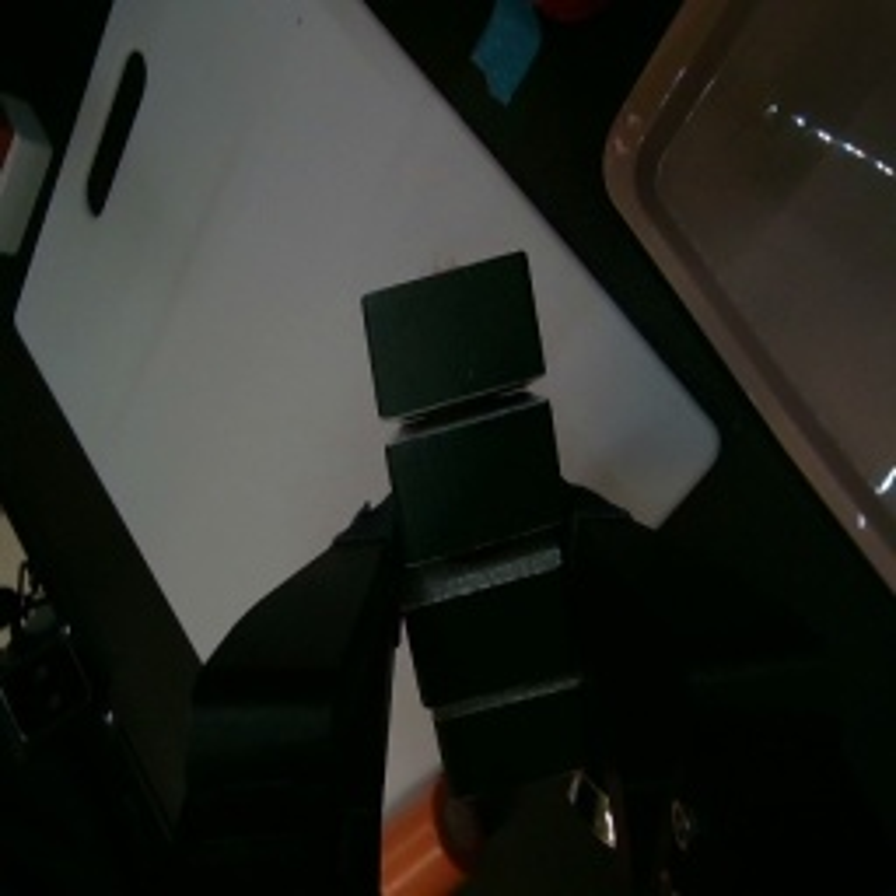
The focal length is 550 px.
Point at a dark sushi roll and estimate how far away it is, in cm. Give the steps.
Pixel: (460, 341)
Endpoints: (372, 359), (534, 315)
Size in pixels = √((534 - 372)² + (359 - 315)²) = 168 px
True size ≈ 3.2 cm
Distance from the camera = focal length · true size / size in pixels = 550 · 3.2 / 168 = 10.5 cm
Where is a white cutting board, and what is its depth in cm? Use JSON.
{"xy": [246, 316], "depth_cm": 30.2}
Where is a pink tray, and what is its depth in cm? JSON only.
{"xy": [789, 211], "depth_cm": 19.3}
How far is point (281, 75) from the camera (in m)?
0.281
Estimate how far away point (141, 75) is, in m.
0.324
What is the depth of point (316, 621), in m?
0.085
